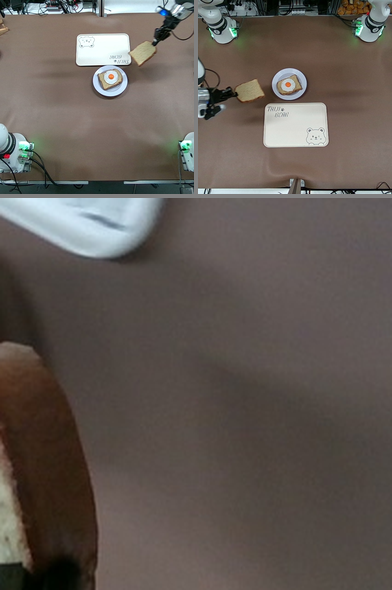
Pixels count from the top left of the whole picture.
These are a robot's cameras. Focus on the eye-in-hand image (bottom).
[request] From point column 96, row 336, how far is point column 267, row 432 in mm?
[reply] 104 mm
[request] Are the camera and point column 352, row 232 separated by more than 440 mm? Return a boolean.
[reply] false
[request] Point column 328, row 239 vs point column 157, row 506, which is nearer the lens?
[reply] point column 328, row 239
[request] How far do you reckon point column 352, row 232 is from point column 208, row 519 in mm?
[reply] 167 mm
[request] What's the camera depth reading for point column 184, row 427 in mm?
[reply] 377 mm
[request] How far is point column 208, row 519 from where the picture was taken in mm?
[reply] 388 mm
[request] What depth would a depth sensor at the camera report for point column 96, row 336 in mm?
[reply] 384 mm
